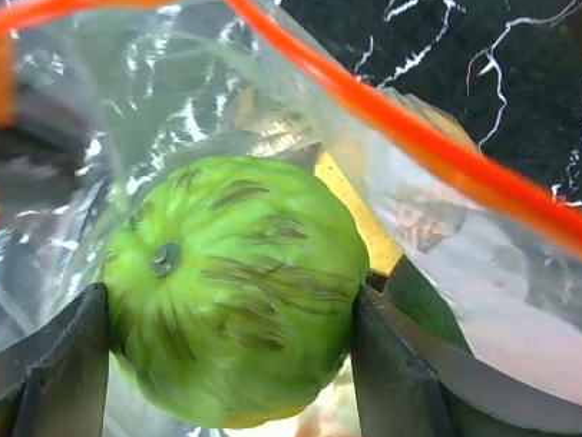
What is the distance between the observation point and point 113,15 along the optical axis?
0.319 m

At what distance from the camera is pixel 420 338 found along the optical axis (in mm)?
107

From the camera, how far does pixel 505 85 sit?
283 millimetres

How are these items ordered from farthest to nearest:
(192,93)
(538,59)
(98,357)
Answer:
(192,93)
(538,59)
(98,357)

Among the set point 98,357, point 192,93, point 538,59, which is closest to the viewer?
point 98,357

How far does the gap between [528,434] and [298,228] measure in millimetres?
81

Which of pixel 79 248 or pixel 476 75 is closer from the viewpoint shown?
pixel 476 75

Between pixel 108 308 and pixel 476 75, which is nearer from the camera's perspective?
pixel 108 308

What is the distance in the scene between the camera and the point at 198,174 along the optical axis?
14.6 centimetres

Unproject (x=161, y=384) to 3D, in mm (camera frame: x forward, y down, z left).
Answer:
(130, 39, 31)

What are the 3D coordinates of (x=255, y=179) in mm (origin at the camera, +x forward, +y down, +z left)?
(141, -10, 9)

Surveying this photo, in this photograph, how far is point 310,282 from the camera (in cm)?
13.1

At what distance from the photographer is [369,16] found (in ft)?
0.972

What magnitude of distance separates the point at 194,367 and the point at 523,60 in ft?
0.762

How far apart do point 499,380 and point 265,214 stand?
6.5cm

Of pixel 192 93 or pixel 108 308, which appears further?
pixel 192 93

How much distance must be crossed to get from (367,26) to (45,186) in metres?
0.240

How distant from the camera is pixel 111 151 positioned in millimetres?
324

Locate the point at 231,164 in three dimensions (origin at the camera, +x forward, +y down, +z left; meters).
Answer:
(0.148, -0.014, 0.016)

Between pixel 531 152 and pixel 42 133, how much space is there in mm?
248

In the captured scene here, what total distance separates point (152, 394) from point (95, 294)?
0.092ft

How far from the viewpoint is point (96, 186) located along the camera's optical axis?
0.326m

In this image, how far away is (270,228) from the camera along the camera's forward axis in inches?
5.21
